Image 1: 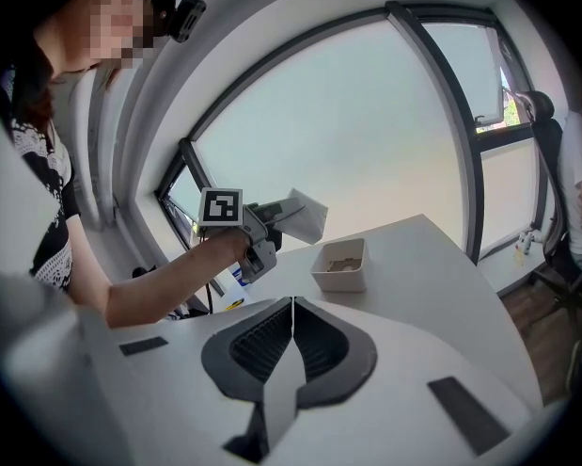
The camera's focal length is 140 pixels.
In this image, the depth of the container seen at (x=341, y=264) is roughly 0.38 m.
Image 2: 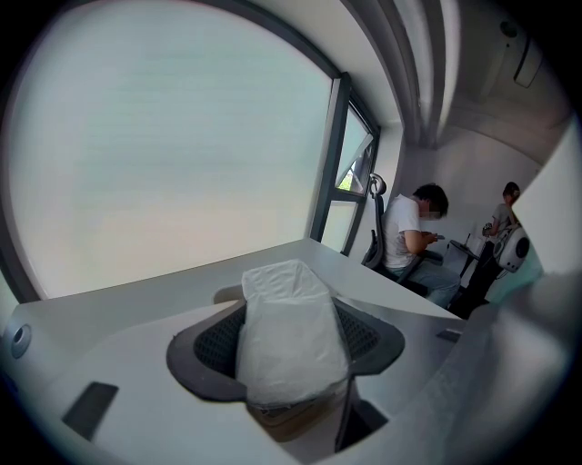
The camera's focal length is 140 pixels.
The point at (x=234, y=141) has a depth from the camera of 0.47 m.
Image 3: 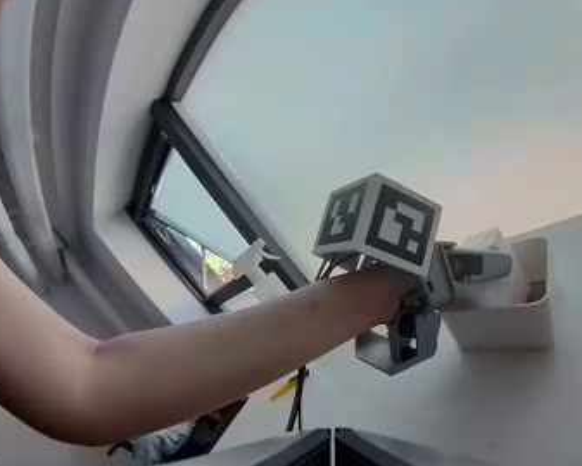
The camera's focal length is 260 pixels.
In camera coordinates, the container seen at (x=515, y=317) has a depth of 0.18 m.
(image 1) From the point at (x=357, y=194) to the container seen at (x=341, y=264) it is 0.53 m.
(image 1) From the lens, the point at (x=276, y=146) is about 0.76 m away.
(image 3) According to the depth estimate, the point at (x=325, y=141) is 0.89 m from the camera.
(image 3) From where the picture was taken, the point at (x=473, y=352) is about 0.23 m away.
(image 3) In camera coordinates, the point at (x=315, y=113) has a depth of 0.86 m.
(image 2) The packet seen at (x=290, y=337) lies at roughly 0.07 m from the camera.
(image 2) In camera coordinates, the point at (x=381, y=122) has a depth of 1.04 m.
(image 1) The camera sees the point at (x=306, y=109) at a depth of 0.62 m.
